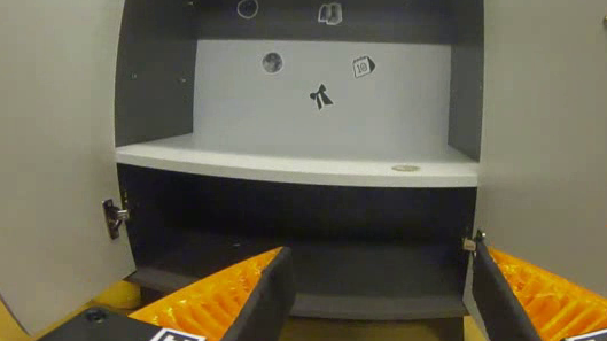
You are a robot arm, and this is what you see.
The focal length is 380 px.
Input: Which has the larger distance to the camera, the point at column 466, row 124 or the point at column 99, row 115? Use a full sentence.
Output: Out of the point at column 466, row 124 and the point at column 99, row 115, the one further from the camera is the point at column 466, row 124.
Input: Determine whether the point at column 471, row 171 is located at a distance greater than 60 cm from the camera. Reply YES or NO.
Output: NO.
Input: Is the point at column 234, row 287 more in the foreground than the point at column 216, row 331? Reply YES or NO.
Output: NO.
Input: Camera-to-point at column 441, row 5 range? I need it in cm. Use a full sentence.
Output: The range from the camera to the point at column 441, row 5 is 55.7 cm.
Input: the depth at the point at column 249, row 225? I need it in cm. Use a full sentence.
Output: The point at column 249, row 225 lies at roughly 67.3 cm from the camera.
